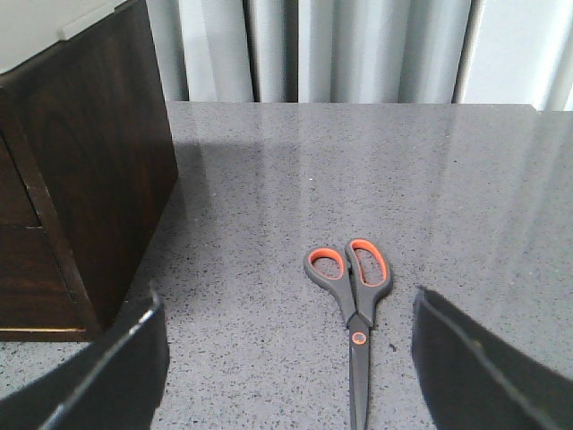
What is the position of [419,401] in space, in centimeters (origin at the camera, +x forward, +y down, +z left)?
(30.0, 13.3, -8.8)

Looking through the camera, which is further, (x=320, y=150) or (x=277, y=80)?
(x=277, y=80)

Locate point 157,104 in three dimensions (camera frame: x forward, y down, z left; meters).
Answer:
(0.461, -0.106, 0.139)

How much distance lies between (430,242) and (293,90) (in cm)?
41.0

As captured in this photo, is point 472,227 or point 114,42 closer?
point 114,42

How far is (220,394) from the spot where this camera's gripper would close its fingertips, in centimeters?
22.0

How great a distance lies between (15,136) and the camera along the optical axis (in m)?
0.241

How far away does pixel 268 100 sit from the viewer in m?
0.741

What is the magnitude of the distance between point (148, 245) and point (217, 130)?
0.264 meters

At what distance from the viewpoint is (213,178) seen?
542 millimetres

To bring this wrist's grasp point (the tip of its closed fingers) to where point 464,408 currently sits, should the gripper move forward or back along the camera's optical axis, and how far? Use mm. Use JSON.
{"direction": "back", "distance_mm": 30}

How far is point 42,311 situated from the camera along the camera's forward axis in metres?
0.325

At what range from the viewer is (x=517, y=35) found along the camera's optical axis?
0.647 meters

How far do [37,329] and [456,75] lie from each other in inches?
26.26

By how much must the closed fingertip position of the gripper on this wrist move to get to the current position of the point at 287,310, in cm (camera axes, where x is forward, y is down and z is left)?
(25.0, 5.6, 0.2)

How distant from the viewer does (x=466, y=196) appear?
0.498 metres

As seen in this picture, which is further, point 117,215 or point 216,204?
point 216,204

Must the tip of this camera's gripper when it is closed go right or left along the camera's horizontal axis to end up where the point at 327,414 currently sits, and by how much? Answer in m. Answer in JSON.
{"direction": "right", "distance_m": 0.024}

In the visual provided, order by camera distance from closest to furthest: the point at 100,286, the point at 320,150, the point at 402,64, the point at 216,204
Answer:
1. the point at 100,286
2. the point at 216,204
3. the point at 320,150
4. the point at 402,64

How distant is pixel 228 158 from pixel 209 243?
17.6 centimetres

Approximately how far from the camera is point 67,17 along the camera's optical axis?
0.296 meters

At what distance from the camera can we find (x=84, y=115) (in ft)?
1.008

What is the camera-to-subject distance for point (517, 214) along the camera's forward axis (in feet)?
1.540

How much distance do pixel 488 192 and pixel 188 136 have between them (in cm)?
40.6

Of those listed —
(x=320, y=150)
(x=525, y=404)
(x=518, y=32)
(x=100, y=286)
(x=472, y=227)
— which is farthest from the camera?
(x=518, y=32)

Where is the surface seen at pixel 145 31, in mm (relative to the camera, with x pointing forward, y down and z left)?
(428, -168, 140)

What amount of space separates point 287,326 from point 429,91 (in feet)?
1.711
